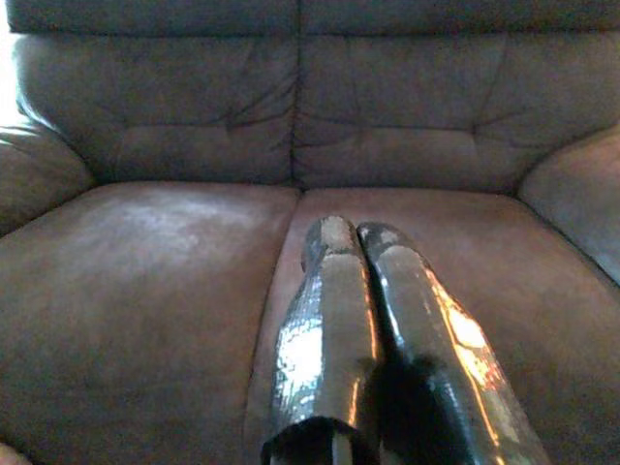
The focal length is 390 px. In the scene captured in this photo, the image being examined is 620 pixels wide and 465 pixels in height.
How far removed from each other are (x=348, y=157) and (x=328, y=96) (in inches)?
5.36

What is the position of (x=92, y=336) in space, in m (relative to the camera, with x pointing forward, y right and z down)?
(0.466, -0.258, 0.135)

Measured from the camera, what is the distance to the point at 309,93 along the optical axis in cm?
84.2

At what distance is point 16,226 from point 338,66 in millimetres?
680

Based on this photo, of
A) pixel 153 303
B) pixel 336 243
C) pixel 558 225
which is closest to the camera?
pixel 336 243

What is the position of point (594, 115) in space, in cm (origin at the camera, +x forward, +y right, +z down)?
(79.7, 59.3, -22.4)

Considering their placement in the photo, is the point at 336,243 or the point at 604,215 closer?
the point at 336,243

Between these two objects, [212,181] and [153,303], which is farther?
[212,181]

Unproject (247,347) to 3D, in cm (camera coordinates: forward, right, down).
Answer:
(46.8, -7.2, 14.8)

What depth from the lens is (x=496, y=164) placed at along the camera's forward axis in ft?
2.67

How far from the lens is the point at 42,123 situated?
873mm

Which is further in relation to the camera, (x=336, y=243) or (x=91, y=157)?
(x=91, y=157)

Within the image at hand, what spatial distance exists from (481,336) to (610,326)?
0.52 m

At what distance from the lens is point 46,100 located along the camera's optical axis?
860mm

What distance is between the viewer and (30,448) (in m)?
0.47

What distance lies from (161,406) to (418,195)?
0.58 m

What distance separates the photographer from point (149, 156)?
2.815 feet

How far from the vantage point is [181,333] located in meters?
0.47

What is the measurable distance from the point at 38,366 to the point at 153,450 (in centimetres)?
16.8

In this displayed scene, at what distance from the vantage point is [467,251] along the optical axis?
21.91 inches

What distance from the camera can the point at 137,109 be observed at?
2.791 feet

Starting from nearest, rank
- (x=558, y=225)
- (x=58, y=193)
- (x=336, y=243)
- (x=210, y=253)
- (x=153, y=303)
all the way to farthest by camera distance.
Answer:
(x=336, y=243), (x=153, y=303), (x=210, y=253), (x=558, y=225), (x=58, y=193)

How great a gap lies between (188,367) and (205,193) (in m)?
0.41
